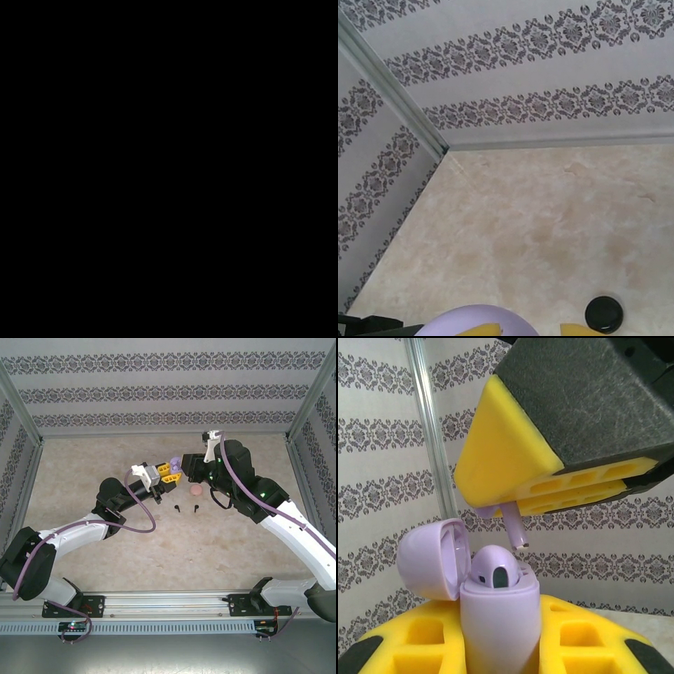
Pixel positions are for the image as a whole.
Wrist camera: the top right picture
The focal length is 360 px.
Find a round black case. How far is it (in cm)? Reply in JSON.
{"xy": [604, 313], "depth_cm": 45.4}
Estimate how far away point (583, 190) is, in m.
0.62
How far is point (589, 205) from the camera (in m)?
0.59
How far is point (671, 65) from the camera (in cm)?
52.9
